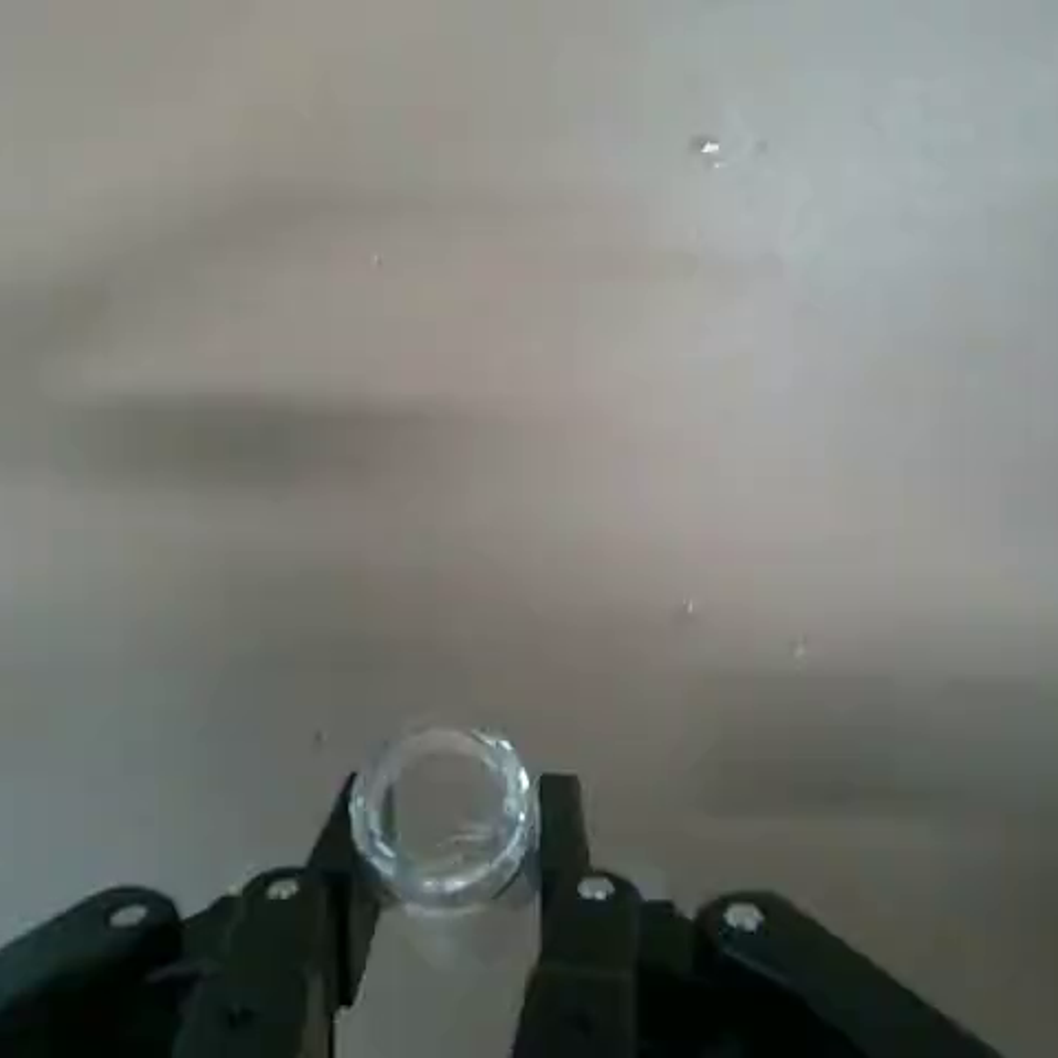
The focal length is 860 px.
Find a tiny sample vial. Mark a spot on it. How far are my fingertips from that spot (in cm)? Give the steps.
Where the fingertips would meet: pixel (465, 818), depth ≈ 15.6 cm
Tiny sample vial: pixel (446, 799), depth ≈ 13.0 cm
Ahead = object depth − fingertip depth = 13.0 − 15.6 = -2.6 cm
Right of the fingertips ≈ -0.2 cm
Down from the fingertips ≈ -1.1 cm
Total distance = √(ahead² + right² + down²) = √((-2.6)² + (-0.2)² + (-1.1)²) = 2.8 cm
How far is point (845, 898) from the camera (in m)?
0.245
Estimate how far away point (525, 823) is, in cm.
12.7
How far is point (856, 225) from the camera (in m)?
0.326
